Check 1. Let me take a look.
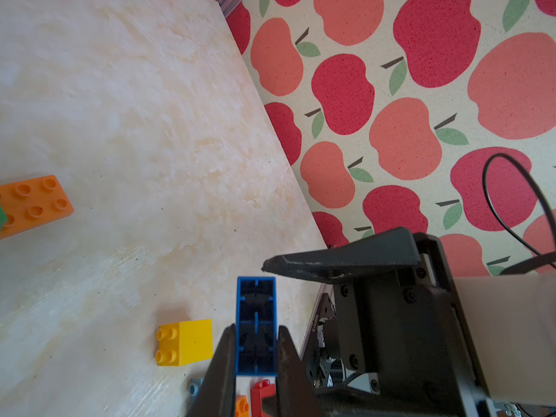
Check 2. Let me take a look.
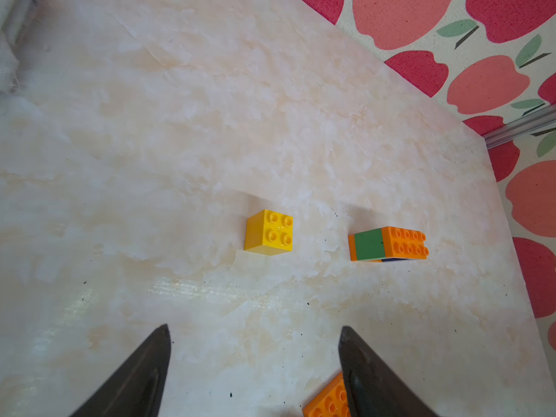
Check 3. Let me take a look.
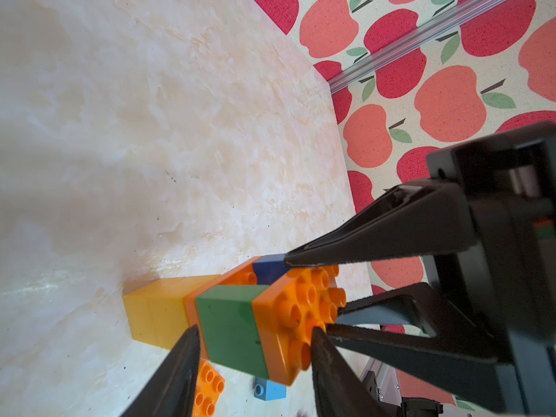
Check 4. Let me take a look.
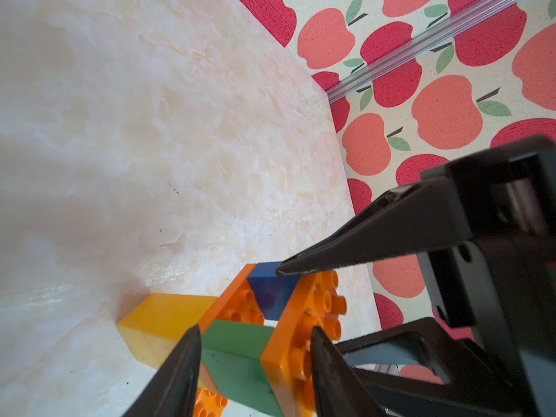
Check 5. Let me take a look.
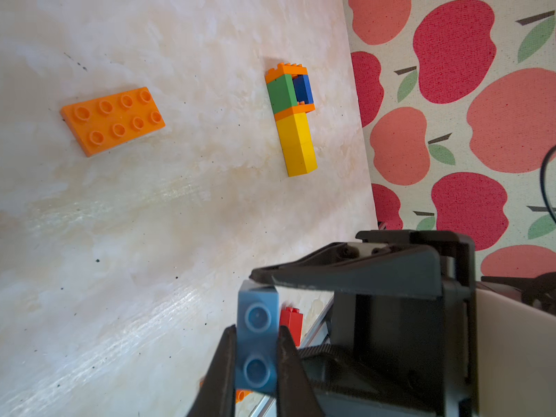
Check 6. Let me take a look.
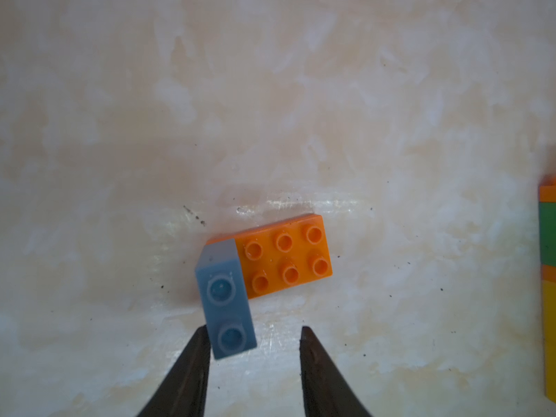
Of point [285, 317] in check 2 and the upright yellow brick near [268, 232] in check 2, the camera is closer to the upright yellow brick near [268, 232] in check 2.
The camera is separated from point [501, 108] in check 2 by 27.1 inches.
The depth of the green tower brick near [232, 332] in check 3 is 4.2 inches.
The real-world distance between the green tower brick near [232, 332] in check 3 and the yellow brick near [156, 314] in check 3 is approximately 2.6 inches.
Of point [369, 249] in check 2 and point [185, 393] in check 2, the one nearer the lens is point [185, 393] in check 2.
